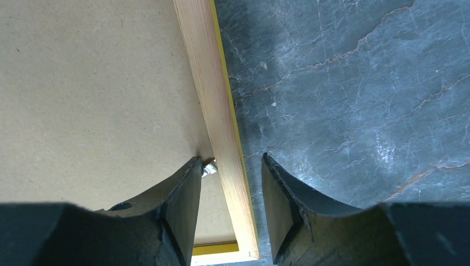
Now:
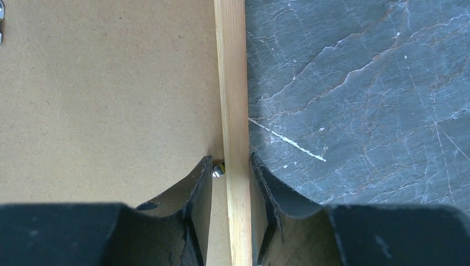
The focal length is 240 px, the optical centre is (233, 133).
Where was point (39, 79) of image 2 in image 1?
out of view
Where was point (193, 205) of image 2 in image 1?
on the gripper
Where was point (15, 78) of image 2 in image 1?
out of view
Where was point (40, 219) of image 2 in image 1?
on the gripper
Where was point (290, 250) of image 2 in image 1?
on the gripper
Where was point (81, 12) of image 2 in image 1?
out of view
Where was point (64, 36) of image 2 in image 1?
out of view
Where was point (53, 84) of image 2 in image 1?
out of view
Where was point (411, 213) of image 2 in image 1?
on the gripper
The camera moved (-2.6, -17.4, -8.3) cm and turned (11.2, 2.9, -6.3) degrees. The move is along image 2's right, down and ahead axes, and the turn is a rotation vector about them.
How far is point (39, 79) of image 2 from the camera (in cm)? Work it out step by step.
Match in image 1: out of view, so can't triangulate
Depth by eye ≈ 14.7 cm
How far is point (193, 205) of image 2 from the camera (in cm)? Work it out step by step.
Match in image 1: it moves with the camera, so can't triangulate
Depth by eye ≈ 7.4 cm
